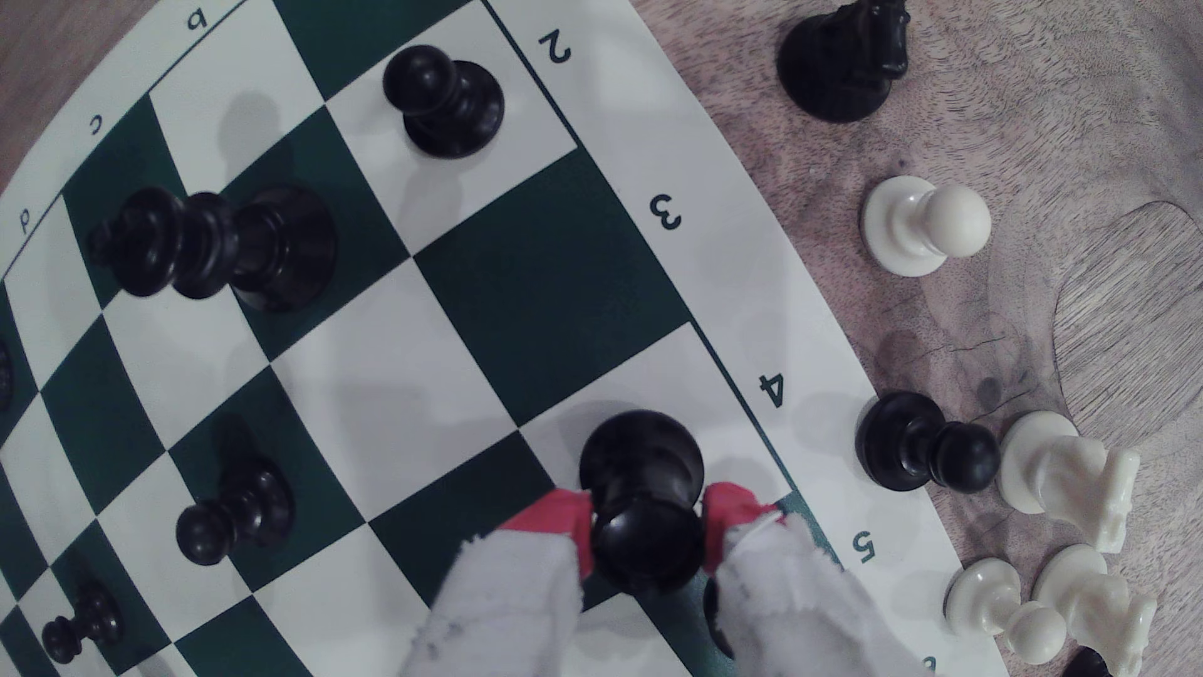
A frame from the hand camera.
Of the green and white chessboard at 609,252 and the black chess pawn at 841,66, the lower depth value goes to the black chess pawn.
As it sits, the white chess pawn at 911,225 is 0.030 meters tall.
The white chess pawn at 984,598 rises 0.030 meters from the table.
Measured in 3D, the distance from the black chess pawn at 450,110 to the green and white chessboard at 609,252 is 0.038 meters.
